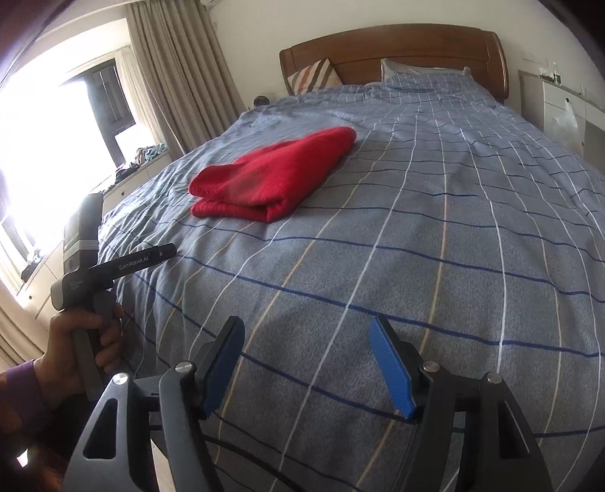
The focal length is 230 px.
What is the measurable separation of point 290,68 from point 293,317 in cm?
213.7

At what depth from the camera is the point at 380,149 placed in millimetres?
327

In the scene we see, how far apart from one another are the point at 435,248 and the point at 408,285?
4.0cm

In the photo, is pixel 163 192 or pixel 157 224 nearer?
pixel 157 224

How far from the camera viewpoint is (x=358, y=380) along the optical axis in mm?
104

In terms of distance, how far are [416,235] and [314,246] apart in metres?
0.078

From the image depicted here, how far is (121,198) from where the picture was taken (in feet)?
4.609

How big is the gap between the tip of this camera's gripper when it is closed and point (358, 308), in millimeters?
31

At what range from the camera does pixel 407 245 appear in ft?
0.504

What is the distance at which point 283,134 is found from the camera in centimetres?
60.4

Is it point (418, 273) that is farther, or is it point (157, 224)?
point (157, 224)

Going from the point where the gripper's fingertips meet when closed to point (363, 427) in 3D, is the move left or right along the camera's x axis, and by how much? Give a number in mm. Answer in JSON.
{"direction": "right", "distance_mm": 27}

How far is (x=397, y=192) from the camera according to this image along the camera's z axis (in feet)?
0.706

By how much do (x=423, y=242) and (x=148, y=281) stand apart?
286 millimetres

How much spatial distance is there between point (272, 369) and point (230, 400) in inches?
1.55

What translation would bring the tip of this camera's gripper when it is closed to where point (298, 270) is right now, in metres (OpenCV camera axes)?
(-0.006, -0.029, 0.036)

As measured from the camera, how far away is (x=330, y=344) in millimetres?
121

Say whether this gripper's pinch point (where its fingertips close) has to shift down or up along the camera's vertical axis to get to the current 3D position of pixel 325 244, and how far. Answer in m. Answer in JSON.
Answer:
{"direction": "up", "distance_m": 0.048}

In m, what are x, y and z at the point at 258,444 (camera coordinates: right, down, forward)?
(-0.028, 0.109, 0.104)

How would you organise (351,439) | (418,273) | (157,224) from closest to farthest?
(351,439) → (418,273) → (157,224)

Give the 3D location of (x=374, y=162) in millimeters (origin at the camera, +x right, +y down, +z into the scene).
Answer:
(96, -135, 294)

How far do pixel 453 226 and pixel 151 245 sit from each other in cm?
37.8

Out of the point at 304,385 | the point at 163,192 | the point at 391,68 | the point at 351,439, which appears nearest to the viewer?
the point at 351,439

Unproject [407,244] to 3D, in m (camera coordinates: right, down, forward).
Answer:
(0.072, -0.011, 0.154)

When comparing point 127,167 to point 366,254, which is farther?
point 127,167

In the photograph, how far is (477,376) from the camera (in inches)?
3.20

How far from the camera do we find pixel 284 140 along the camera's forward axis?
53.1 cm
